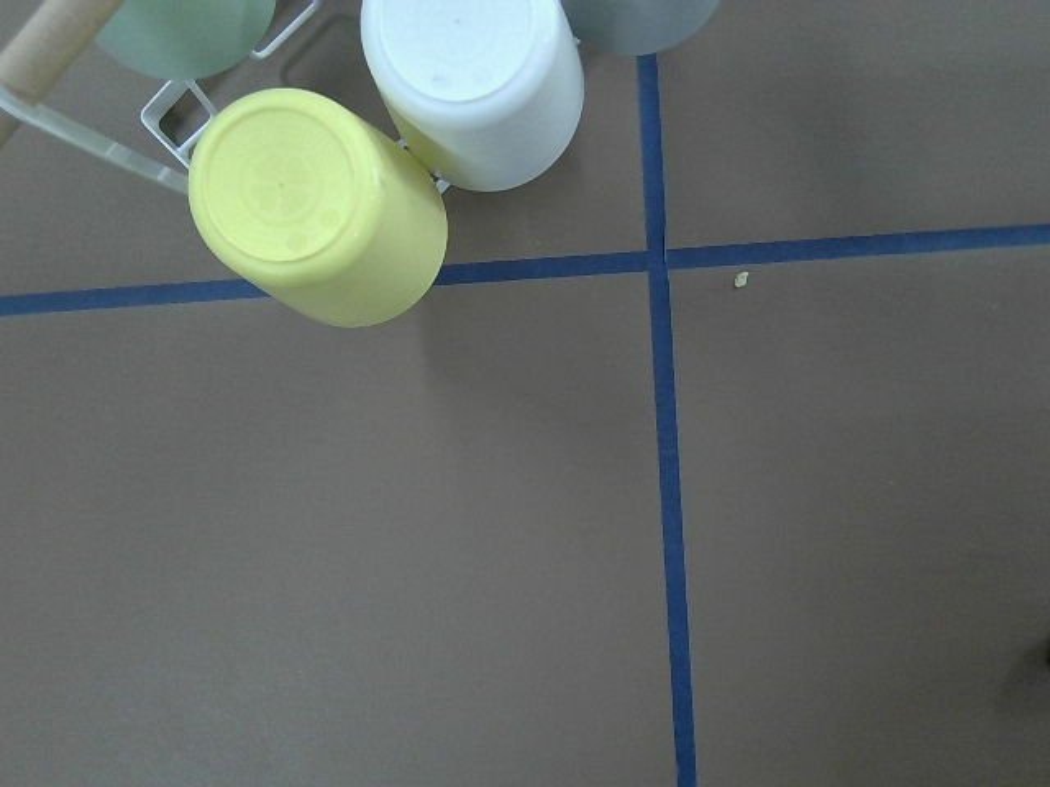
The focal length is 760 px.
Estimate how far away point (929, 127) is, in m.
0.359
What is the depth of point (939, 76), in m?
0.358
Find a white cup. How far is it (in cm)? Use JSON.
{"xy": [479, 77], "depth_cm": 21.8}
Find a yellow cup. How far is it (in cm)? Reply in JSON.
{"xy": [307, 200], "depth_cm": 21.9}
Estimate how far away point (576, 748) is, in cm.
38.0
